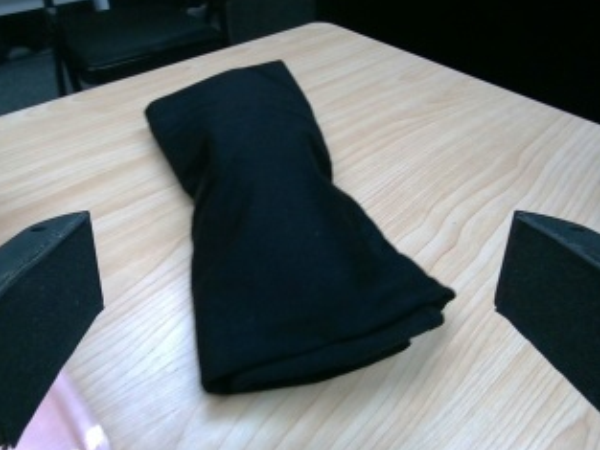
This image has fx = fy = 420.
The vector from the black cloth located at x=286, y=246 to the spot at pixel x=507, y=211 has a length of 8 inches.
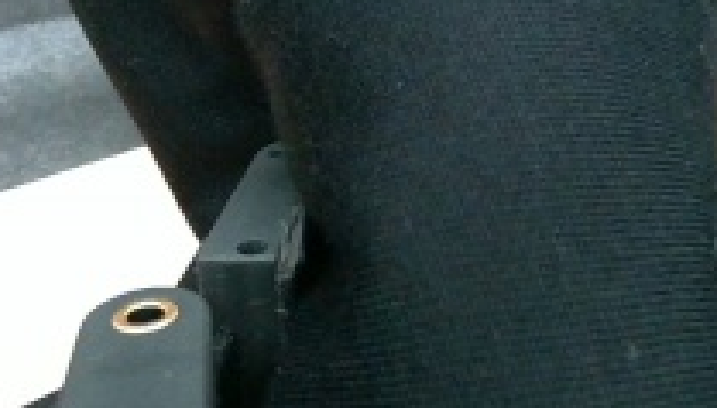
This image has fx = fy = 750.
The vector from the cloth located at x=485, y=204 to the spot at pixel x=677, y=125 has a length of 1 inch.
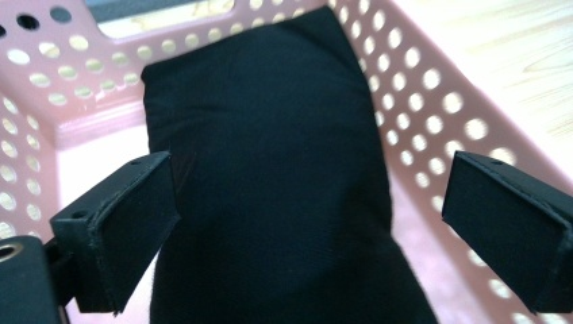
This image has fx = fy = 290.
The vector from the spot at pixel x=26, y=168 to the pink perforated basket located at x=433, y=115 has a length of 8 inches.
